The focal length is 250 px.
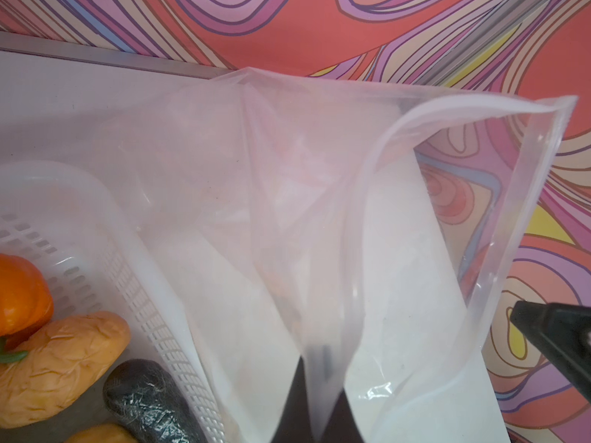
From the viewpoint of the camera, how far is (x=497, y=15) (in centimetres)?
41.2

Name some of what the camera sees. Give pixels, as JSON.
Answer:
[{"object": "clear zip-top bag", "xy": [342, 191]}, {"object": "zipper", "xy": [460, 108]}]

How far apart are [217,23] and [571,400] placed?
0.793 m

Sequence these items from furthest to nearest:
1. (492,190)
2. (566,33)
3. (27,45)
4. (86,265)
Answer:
(492,190) → (566,33) → (27,45) → (86,265)

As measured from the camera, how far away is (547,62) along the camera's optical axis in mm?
379

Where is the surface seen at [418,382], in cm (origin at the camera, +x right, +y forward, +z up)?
(19.6, 39.1, -23.8)

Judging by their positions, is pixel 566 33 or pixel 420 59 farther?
pixel 420 59

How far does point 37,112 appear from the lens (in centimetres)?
27.7

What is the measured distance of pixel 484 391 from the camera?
45.1 cm

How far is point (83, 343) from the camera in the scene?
0.643ft

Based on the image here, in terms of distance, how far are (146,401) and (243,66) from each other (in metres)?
0.418

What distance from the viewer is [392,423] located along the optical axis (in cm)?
35.6

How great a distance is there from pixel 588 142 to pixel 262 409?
1.896 feet

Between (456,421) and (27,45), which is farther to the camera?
(456,421)

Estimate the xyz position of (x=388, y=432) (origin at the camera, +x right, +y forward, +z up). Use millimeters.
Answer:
(132, 351, -277)

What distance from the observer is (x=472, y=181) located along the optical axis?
507 mm

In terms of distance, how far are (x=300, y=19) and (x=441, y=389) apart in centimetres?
58.6

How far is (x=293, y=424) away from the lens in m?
0.062
